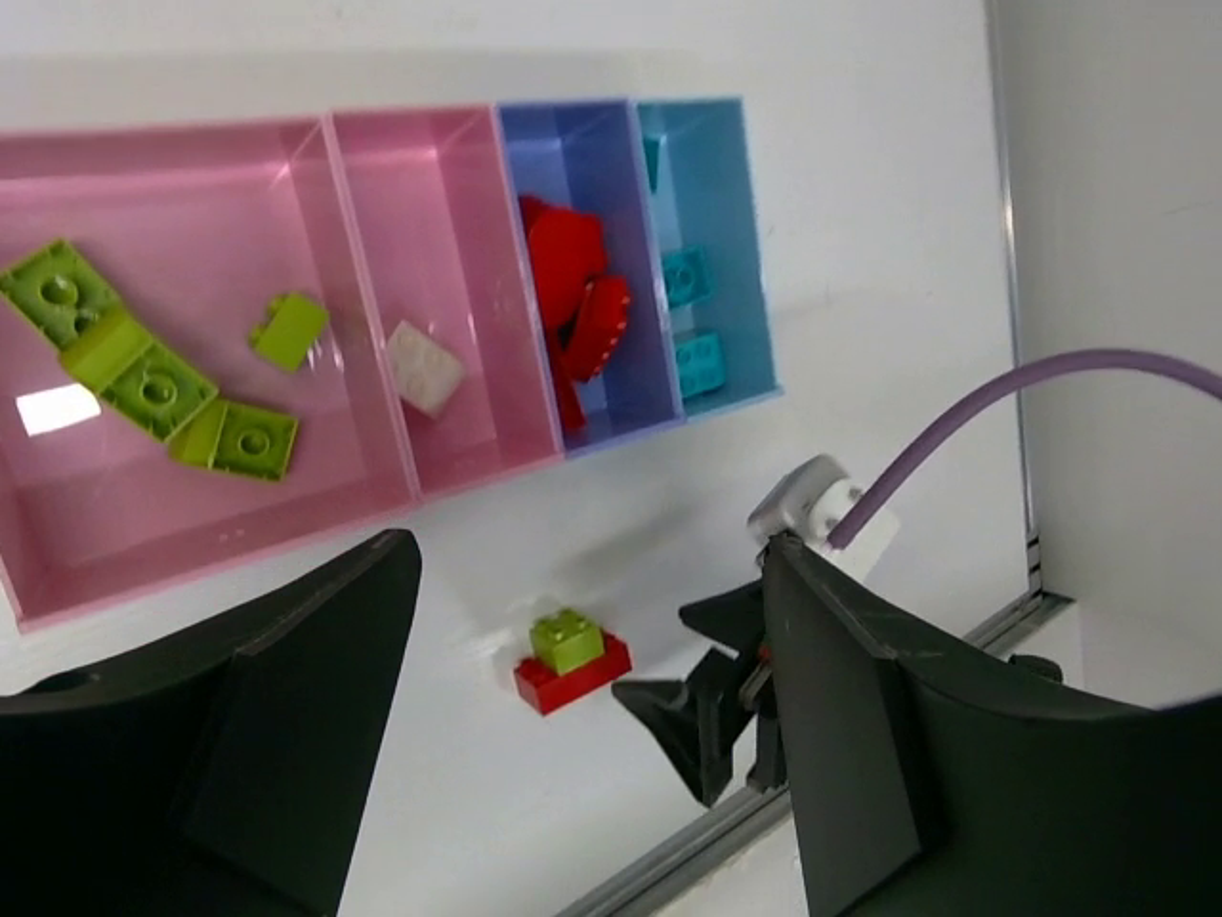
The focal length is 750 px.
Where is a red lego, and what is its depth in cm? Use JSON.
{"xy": [545, 688], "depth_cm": 42.6}
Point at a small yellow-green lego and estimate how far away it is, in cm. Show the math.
Pixel: (294, 323)
Endpoints: (268, 360), (308, 298)
Span in the image = √((308 - 268)² + (360 - 298)²) = 74 px
Real span ≈ 3.3 cm
Depth = focal length · real span / span in the image = 750 · 3.3 / 74 = 33.4 cm
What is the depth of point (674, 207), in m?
0.468
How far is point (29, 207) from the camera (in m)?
0.303
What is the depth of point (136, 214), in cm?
32.2
